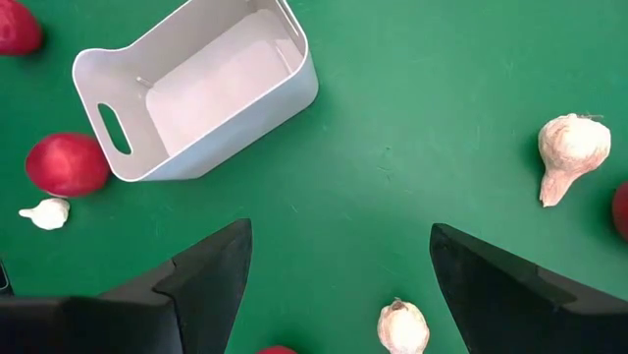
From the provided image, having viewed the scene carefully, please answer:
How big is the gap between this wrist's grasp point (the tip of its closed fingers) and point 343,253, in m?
0.195

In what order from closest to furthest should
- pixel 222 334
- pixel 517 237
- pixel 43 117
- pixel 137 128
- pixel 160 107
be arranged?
pixel 222 334 < pixel 517 237 < pixel 137 128 < pixel 160 107 < pixel 43 117

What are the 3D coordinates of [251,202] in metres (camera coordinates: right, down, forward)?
(-0.064, 0.023, 0.322)

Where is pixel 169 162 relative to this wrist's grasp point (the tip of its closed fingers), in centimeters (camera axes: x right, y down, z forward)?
(-12.8, -3.2, 14.8)

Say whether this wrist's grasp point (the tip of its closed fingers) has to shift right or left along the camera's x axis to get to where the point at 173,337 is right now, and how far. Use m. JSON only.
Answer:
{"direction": "left", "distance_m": 0.036}

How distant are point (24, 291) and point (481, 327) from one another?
0.493 meters

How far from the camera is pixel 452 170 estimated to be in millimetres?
283

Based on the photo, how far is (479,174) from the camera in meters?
0.277

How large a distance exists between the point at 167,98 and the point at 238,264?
31.9 cm

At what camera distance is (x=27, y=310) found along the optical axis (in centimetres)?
3.5

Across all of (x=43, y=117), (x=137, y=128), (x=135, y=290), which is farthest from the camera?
(x=43, y=117)

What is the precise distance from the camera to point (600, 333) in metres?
0.051

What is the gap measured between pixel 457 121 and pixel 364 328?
205mm

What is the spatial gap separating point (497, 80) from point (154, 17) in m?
0.378

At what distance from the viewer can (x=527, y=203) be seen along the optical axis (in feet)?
0.875

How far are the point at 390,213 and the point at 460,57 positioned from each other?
15.7 centimetres

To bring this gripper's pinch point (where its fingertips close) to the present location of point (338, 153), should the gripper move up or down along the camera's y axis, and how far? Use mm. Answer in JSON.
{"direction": "up", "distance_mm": 43}

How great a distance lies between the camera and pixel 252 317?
31.0 centimetres

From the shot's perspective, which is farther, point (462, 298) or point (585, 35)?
point (585, 35)

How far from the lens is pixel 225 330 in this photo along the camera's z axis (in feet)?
0.274

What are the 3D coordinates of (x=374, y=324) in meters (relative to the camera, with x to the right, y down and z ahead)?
(0.053, 0.130, 0.285)

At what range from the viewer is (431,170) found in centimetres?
28.7

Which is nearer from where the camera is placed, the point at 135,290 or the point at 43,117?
the point at 135,290

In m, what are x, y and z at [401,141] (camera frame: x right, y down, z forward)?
(0.080, -0.036, 0.295)

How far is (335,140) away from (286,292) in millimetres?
154

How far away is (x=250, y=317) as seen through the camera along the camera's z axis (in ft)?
1.019

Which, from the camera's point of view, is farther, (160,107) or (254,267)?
(160,107)
